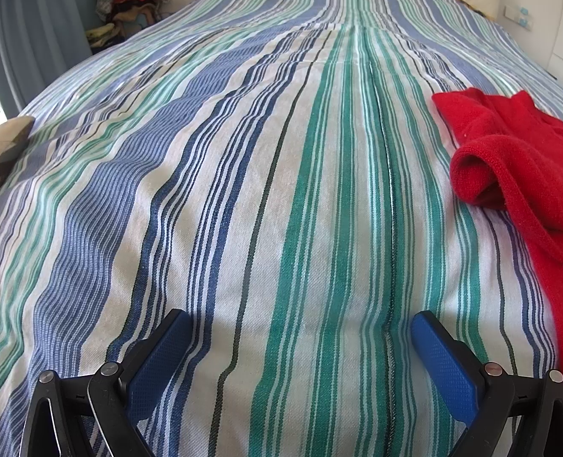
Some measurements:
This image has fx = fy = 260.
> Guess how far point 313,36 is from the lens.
Approximately 0.329 m.
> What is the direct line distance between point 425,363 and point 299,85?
Estimated: 0.217 m.
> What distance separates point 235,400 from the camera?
Looks like 0.072 m.
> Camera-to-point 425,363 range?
Roughly 0.073 m.
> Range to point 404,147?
I'd estimate 0.146 m.
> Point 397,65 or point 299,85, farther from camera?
That's point 397,65.
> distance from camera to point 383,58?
It's 0.260 m away.
